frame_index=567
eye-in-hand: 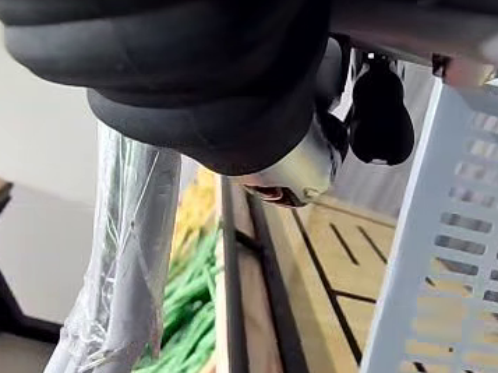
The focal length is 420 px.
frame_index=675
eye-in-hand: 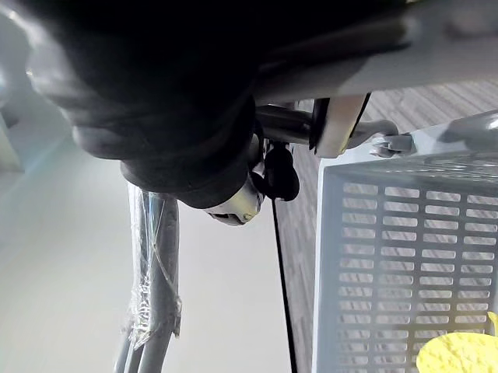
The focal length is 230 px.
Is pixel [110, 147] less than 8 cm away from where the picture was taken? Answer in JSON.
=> {"estimate": true}
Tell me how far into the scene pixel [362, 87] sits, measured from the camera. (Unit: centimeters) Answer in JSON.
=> {"estimate_cm": 6.6}
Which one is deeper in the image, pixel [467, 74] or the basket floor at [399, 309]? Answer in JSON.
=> {"estimate": "basket floor at [399, 309]"}
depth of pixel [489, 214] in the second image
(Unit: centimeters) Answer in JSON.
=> {"estimate_cm": 23.6}
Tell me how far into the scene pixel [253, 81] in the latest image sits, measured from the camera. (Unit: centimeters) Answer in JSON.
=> {"estimate_cm": 6.1}
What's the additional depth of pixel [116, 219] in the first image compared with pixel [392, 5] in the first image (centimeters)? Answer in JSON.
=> {"estimate_cm": 3.1}
